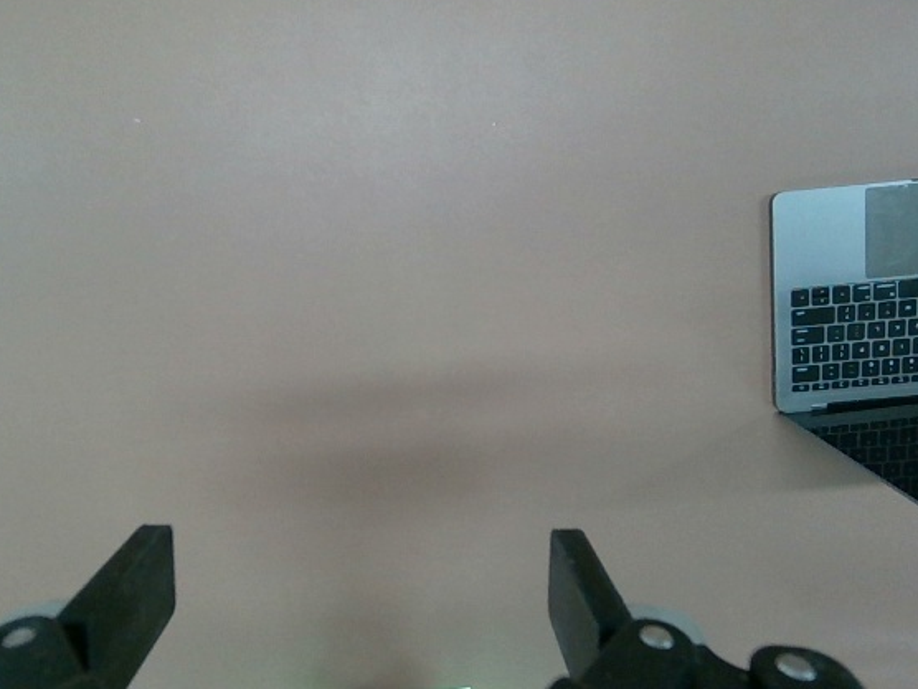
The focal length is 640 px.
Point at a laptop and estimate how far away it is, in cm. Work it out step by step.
Location: (849, 247)
Edges: (849, 185), (849, 456)
Apparent span = 456 - 185 = 271 px
Actual span: about 24.6 cm
Distance = focal length * actual span / apparent span = 640 * 24.6 / 271 = 58.1 cm
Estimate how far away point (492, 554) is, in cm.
63.8
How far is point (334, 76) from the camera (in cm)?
58.1
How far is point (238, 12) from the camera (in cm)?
57.5
